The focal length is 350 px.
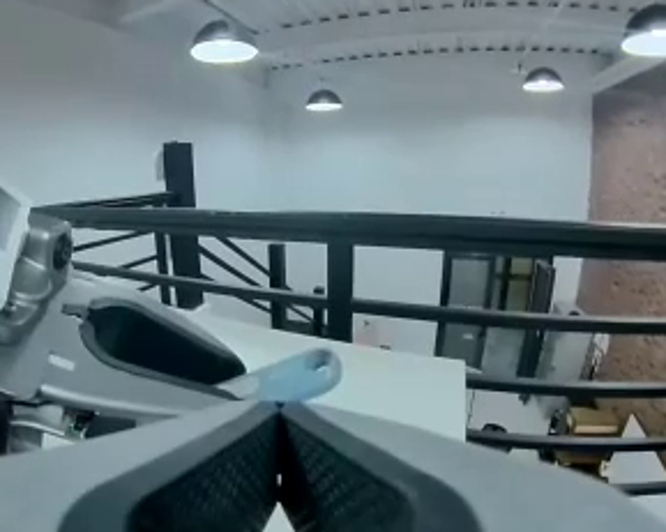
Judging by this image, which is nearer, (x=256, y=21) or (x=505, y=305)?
(x=256, y=21)

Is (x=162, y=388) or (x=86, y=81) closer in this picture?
(x=162, y=388)

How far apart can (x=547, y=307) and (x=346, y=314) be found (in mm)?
6424

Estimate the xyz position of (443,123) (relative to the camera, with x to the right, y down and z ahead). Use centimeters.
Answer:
(185.4, -228.8, 537.5)

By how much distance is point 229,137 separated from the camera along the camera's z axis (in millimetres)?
4893

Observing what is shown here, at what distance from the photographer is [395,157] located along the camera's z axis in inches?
225.08

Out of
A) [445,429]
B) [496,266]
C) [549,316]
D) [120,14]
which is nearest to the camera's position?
[445,429]

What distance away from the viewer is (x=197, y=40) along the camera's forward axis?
2061 mm

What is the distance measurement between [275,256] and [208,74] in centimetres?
272.5

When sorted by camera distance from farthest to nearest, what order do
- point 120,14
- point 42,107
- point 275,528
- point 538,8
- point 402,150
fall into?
point 402,150
point 538,8
point 120,14
point 42,107
point 275,528

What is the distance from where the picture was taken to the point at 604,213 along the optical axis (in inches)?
187.82

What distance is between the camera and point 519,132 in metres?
5.165

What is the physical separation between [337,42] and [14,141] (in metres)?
3.765

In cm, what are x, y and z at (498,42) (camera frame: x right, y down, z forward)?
(262.1, -329.0, 451.5)

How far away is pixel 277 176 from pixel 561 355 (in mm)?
6225

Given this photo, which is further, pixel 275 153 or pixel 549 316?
pixel 275 153

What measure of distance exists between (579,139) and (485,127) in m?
1.615

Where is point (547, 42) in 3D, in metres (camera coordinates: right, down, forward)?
(3.348, -3.236, 4.325)

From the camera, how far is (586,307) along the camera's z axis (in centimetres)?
544.3

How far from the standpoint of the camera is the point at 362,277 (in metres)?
6.341

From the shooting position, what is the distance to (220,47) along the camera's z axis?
213.6 centimetres

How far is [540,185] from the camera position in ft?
17.602

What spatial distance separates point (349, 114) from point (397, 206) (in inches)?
70.53
